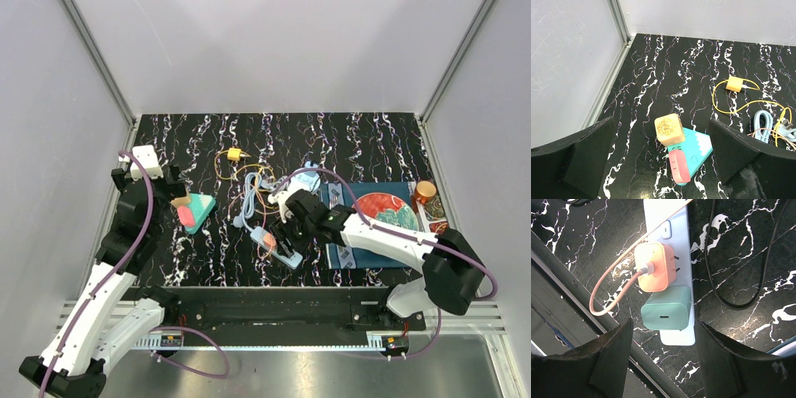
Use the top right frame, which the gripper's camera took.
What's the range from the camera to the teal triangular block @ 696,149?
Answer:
37.8 cm
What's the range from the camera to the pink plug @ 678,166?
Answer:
31.7 cm
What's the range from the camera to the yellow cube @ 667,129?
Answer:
35.9 cm
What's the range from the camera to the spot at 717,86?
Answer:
51.9 cm
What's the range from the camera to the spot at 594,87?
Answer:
55.8 cm
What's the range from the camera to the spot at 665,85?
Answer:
53.4 cm
